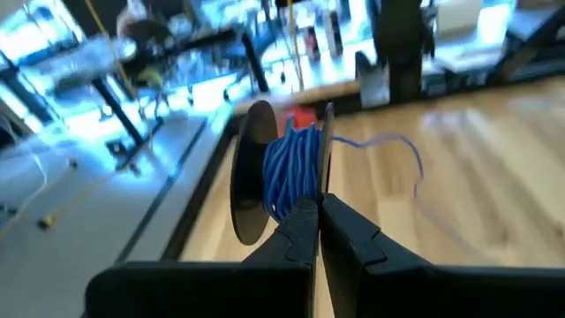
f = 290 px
pixel (159, 73) camera range:
3.17 m
pixel (395, 168) or pixel (48, 80) nearer camera:
pixel (395, 168)
Distance (pixel (48, 80), pixel (93, 151)):
1.18 m
nearer to lens (pixel (468, 263) / pixel (146, 200)):
pixel (468, 263)
pixel (93, 151) z-depth:
3.17 m
